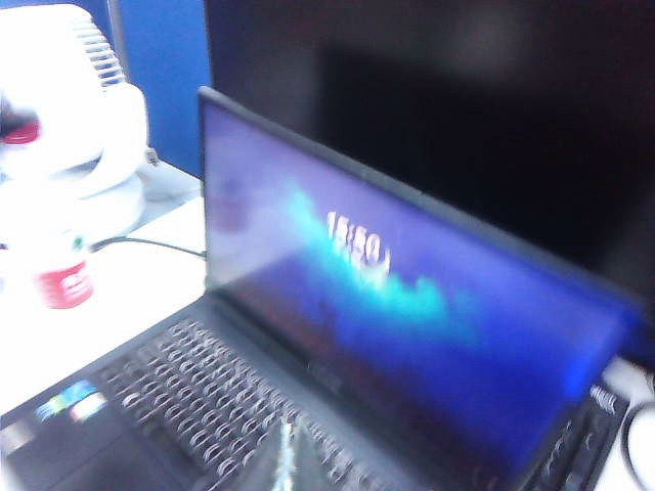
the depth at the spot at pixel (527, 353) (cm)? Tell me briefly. 28.7 cm.
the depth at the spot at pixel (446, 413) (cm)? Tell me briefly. 35.3 cm.
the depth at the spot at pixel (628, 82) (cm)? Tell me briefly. 29.9 cm.
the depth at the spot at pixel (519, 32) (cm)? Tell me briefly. 31.9 cm.
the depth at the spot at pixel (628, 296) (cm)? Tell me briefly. 24.0 cm.
